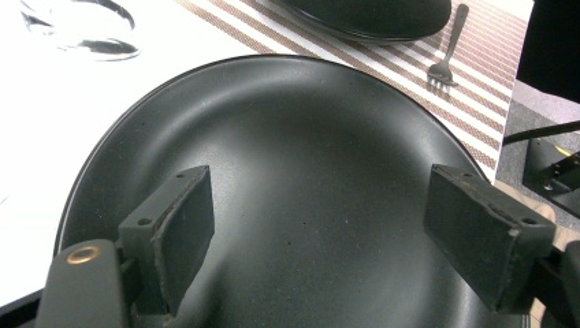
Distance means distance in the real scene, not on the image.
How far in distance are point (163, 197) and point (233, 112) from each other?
4.21 inches

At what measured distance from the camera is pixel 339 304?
5.50 inches

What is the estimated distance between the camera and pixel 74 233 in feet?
0.38

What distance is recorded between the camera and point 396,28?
0.28 m

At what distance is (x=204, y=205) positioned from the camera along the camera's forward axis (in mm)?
92

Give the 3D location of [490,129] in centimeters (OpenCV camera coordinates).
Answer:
(17.2, -3.0, 25.3)

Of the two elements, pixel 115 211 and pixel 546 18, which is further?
pixel 546 18

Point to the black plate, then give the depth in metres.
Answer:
[301, 157], 0.176 metres

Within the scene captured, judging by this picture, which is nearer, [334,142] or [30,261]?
[30,261]

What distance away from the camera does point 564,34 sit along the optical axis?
1.04 meters

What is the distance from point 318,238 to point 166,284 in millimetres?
98

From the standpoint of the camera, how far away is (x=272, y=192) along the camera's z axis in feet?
0.53

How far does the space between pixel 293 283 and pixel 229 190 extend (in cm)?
5.7

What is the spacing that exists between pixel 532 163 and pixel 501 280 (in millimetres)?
1535

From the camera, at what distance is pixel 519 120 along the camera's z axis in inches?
54.48

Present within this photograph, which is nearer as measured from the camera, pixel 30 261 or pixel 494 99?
pixel 30 261

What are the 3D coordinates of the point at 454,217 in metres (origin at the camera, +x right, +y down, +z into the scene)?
(0.047, 0.015, 0.084)

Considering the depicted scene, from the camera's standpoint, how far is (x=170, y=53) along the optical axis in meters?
0.22
